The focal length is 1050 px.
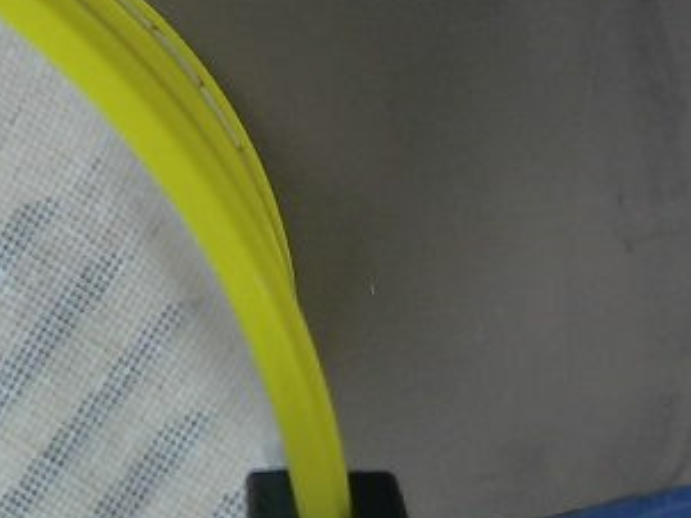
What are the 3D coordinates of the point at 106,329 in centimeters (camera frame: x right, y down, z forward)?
(-3.8, 1.1, 16.7)

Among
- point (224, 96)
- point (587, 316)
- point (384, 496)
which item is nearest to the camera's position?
point (384, 496)

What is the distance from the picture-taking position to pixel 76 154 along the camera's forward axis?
157 millimetres

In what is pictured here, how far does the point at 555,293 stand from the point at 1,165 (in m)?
0.152

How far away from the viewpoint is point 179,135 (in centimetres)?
13.0

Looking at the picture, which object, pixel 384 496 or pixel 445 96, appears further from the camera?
pixel 445 96

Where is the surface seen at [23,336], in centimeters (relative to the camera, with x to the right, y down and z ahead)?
(-5.1, 1.3, 16.8)

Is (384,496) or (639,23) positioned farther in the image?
(639,23)

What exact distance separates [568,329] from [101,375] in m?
0.137

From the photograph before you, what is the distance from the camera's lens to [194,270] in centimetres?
16.1

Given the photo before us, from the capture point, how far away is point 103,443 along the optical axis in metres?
0.172

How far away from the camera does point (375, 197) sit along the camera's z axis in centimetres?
25.8

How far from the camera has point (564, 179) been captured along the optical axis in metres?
0.261

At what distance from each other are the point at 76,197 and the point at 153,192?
0.50 inches

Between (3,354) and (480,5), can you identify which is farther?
(480,5)

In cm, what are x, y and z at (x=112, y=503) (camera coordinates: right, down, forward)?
(-3.8, 3.9, 17.4)

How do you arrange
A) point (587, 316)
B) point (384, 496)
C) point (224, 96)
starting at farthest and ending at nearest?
1. point (587, 316)
2. point (224, 96)
3. point (384, 496)

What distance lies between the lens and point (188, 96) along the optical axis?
0.140m

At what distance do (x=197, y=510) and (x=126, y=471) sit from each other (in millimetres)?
13

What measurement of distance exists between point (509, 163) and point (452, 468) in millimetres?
78

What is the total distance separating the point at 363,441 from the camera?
27.1 cm

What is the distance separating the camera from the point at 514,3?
0.823 ft
